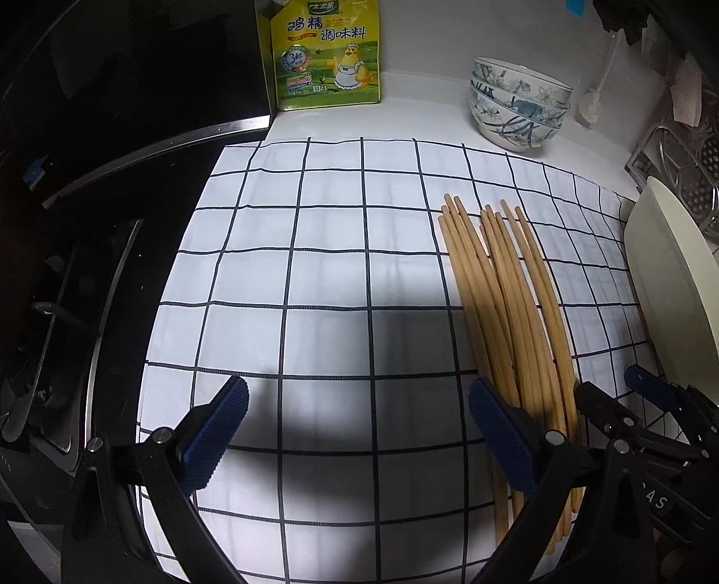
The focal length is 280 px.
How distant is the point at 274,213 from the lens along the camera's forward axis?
0.177 m

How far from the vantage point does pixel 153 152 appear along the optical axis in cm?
23.8

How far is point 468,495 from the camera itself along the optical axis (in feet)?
0.356

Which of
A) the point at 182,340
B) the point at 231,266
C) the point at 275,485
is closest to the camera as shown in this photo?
the point at 275,485

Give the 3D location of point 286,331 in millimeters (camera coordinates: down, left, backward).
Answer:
(16, 39, -143)

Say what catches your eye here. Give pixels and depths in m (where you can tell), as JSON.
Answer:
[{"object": "metal rack", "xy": [688, 171]}, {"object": "yellow seasoning pouch", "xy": [321, 52]}, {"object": "black stove", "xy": [68, 270]}, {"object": "dark grid", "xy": [315, 279], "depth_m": 0.159}]

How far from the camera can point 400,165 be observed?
0.202 m

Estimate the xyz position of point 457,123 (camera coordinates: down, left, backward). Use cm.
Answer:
(-21.5, -11.8, -26.7)

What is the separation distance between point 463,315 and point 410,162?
13.3 cm

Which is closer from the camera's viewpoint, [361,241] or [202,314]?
[202,314]

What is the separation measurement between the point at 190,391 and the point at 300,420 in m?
0.061

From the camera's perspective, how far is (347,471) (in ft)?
0.376

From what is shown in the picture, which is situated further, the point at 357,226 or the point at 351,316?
the point at 357,226

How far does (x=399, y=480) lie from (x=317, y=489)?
0.040 metres

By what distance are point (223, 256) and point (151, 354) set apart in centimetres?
7.7

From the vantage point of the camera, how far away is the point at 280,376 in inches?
5.22

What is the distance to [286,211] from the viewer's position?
179 millimetres

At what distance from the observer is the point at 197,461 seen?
6.1 cm
